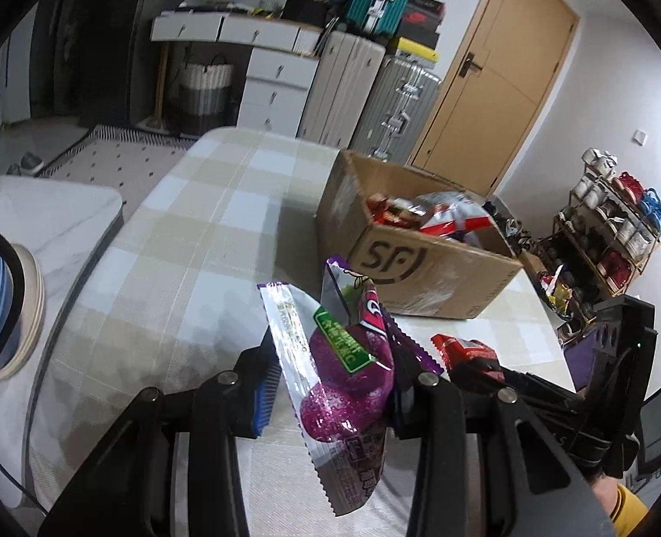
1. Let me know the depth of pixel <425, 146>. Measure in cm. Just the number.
213.1
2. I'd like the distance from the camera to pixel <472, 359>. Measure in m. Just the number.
0.197
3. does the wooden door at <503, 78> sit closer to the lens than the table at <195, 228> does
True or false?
false
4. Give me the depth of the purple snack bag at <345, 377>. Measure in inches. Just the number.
3.7
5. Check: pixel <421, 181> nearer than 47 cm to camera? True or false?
true
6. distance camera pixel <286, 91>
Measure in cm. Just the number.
127.2
